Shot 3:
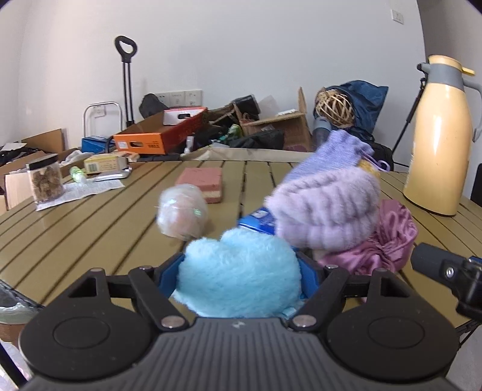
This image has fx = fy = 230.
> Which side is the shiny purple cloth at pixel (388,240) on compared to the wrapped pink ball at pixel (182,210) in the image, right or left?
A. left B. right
B.
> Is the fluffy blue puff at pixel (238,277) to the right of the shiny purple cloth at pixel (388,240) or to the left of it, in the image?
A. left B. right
A.
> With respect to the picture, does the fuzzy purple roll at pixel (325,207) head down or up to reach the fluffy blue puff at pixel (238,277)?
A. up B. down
B.
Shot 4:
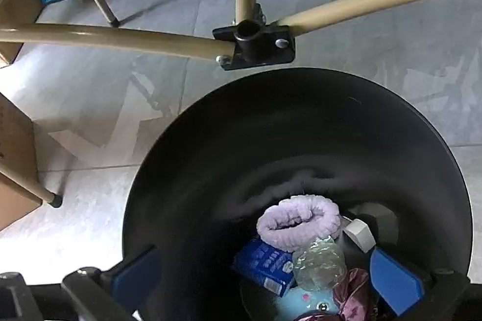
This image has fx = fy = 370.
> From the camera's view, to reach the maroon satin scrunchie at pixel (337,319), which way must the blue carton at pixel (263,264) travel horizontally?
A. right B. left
A.
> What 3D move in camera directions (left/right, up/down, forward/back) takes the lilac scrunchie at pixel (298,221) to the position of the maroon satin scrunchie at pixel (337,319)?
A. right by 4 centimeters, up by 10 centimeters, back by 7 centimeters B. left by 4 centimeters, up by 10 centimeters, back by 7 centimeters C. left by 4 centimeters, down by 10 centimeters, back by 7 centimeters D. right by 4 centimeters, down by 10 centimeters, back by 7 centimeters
D.
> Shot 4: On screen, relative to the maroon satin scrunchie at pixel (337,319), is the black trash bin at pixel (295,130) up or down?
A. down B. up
B.
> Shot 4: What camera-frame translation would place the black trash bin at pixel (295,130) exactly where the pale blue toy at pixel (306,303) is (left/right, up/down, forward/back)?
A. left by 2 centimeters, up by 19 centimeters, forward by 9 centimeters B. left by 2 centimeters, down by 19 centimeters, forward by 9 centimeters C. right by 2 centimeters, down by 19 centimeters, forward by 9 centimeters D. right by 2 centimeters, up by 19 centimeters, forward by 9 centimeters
C.
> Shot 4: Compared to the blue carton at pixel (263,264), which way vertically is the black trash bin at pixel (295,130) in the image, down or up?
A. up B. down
A.
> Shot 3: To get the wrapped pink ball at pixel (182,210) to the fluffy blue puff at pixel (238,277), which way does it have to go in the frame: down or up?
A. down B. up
A.
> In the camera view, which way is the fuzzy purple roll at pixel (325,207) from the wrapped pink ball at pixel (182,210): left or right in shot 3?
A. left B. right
B.
